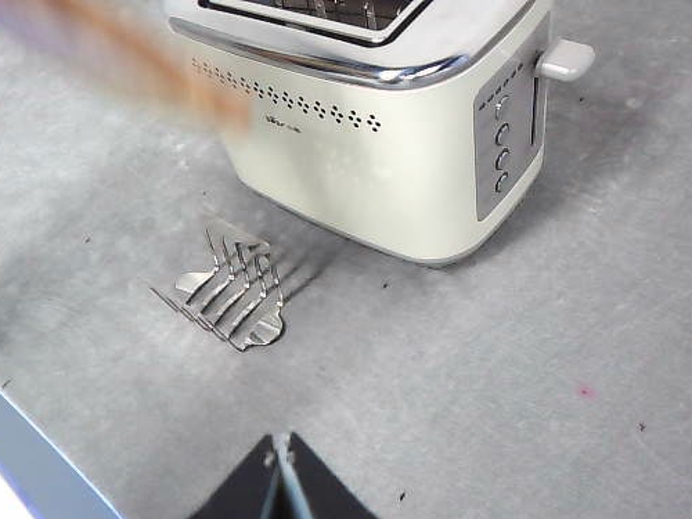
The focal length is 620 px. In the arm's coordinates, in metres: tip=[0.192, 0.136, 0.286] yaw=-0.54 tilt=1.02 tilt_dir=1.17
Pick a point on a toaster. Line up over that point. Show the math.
Toaster: pixel (381, 97)
Where the gripper would land: below the image
Offset right in the image ≈ 0.035 m
Offset up in the image ≈ 0.260 m
Image right, in the arm's axes = (cos(yaw), sin(yaw)) = (cos(-0.54), sin(-0.54)) = (0.858, -0.514)
Image up, in the arm's axes = (-sin(yaw), cos(yaw)) = (0.514, 0.858)
Move = offset right × image right + offset up × image up = 0.035 × (0.858, -0.514) + 0.260 × (0.514, 0.858) = (0.164, 0.205) m
Target = tip + move = (0.192, 0.136) + (0.164, 0.205) = (0.356, 0.341) m
Length of the move = √(0.164² + 0.205²) = 0.263 m
Lined up before moving (within 0.02 m)? 0.263 ≥ 0.02, so no
